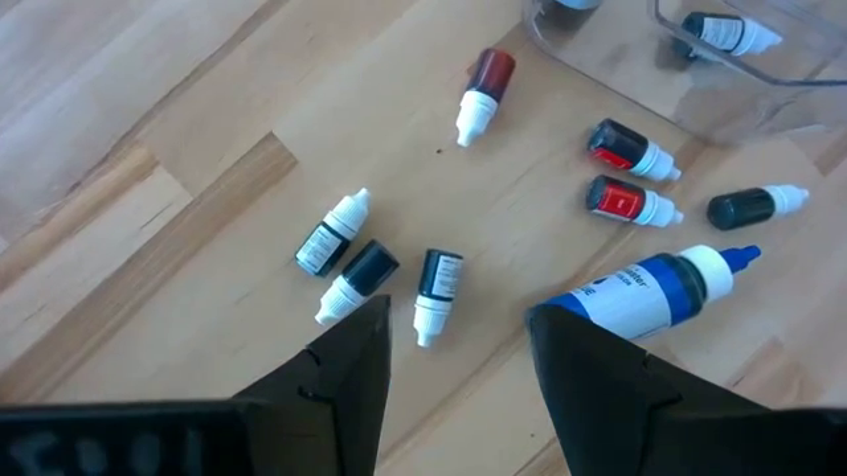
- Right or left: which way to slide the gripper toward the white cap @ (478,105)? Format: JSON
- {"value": "right"}
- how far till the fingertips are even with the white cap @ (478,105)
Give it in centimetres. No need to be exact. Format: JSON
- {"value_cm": 13}
